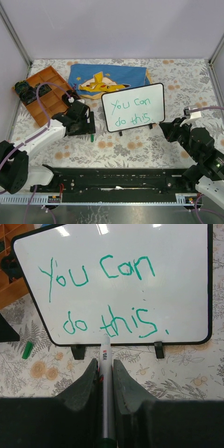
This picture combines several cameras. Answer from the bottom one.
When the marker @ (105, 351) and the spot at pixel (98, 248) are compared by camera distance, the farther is the spot at pixel (98, 248).
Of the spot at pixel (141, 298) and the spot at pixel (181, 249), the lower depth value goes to the spot at pixel (181, 249).
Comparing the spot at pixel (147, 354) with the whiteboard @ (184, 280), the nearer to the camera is the whiteboard @ (184, 280).
